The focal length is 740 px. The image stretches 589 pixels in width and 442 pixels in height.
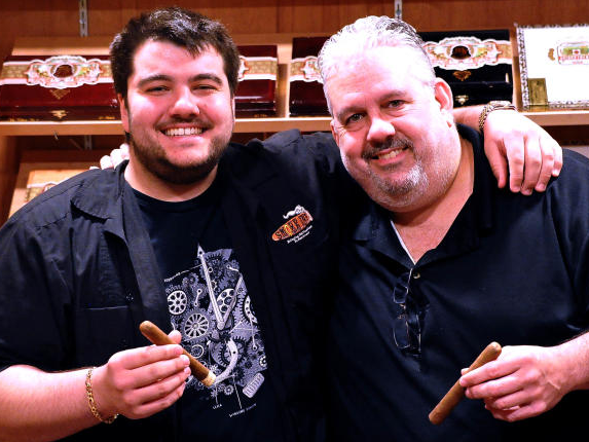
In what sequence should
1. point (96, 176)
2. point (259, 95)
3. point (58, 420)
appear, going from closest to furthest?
point (58, 420) < point (96, 176) < point (259, 95)

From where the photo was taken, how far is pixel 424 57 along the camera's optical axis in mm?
1708

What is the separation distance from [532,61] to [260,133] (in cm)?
113

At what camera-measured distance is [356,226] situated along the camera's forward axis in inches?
71.1

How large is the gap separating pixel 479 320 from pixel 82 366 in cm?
84

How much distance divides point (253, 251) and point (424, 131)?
466 millimetres

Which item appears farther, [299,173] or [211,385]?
[299,173]

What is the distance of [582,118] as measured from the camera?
8.87 ft

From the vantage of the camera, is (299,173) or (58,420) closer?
(58,420)

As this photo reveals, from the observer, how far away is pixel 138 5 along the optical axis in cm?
322

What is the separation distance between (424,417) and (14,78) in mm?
2172

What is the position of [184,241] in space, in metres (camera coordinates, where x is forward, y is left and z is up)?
(1.67, 0.25, -0.05)

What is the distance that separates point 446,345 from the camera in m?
1.57

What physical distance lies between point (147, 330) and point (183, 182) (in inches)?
19.5

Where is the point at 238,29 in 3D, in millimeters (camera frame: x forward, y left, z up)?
(3197, 234, 810)

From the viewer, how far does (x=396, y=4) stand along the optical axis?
10.2 ft

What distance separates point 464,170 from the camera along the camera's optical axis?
1.74 meters

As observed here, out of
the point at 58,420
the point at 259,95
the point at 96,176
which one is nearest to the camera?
the point at 58,420

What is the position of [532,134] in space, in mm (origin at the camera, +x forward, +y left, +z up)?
(1671, -535, 194)

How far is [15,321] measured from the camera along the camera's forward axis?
1.51m

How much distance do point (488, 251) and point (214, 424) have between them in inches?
27.5

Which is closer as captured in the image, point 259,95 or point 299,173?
point 299,173

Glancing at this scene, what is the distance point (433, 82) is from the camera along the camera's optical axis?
1.71 metres
